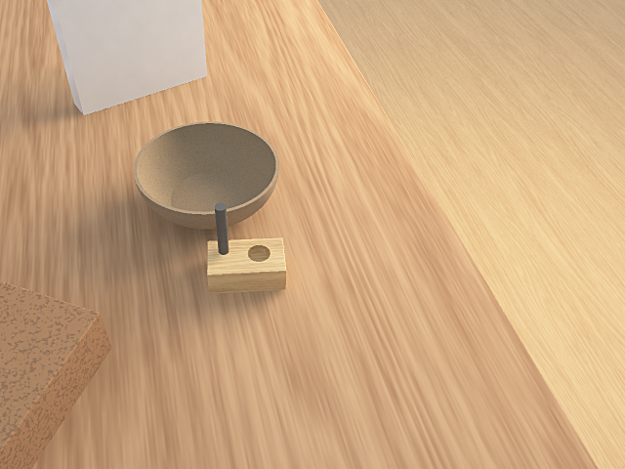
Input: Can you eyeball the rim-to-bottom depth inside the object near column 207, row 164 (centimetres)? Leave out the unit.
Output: 4
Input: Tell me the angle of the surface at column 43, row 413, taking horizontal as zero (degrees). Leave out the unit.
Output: 90
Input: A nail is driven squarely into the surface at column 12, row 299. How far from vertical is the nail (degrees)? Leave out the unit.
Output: 0
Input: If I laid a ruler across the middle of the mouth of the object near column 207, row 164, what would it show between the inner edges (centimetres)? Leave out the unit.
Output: 12
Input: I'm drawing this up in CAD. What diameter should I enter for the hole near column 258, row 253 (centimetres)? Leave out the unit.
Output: 2
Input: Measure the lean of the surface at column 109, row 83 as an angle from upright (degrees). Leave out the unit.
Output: 0
